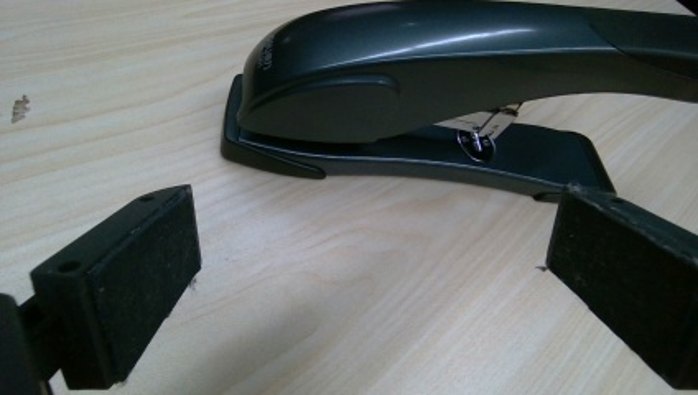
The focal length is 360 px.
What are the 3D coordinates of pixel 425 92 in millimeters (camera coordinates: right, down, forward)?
(31, -42, 145)

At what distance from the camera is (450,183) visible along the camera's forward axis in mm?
204

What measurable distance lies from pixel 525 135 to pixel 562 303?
0.327 ft

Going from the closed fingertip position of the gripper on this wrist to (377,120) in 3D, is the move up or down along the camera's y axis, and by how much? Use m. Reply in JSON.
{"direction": "up", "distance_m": 0.035}

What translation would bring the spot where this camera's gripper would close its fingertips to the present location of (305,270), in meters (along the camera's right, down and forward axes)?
(-0.029, 0.030, 0.045)

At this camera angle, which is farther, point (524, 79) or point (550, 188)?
point (550, 188)

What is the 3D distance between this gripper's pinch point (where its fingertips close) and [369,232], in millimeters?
65

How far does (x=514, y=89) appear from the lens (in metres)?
0.146

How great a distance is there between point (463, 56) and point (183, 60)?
15.0 centimetres

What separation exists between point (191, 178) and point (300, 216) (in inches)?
2.06

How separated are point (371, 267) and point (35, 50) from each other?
194 mm

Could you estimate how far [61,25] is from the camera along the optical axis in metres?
0.184

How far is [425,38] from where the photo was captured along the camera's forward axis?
0.428 ft

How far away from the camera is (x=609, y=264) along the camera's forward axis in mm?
73

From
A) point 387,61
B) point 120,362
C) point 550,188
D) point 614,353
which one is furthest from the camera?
point 550,188

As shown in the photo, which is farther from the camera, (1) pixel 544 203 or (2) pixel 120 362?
(1) pixel 544 203

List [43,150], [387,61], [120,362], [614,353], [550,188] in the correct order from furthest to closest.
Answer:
[550,188]
[614,353]
[43,150]
[387,61]
[120,362]

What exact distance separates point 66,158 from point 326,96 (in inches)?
4.54

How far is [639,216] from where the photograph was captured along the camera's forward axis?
2.81 inches

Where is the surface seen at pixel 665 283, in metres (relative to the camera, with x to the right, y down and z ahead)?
(0.056, 0.015, 0.062)

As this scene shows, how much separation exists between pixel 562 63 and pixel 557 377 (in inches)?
5.45

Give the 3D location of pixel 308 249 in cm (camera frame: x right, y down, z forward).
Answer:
(-1.8, 2.3, 16.2)

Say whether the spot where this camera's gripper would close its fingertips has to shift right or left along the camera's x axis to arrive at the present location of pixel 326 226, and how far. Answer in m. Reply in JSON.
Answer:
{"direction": "left", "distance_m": 0.020}

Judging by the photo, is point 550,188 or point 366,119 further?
point 550,188

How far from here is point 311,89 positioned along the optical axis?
5.33 inches

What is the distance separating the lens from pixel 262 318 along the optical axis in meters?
0.142

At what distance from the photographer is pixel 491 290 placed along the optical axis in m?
0.177
